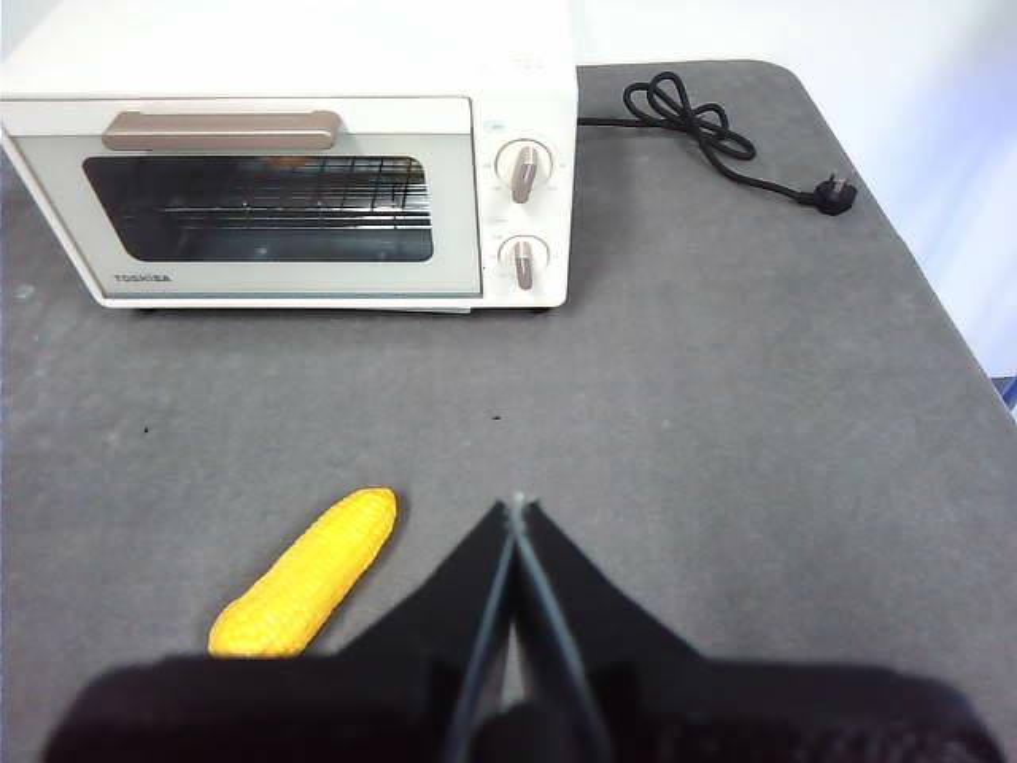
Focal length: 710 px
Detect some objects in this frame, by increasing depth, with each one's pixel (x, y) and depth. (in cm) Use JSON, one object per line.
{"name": "yellow corn cob", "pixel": [278, 615], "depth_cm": 37.9}
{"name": "white toaster oven", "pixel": [402, 154], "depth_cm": 45.5}
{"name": "black power cord", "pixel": [669, 104], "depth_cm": 74.2}

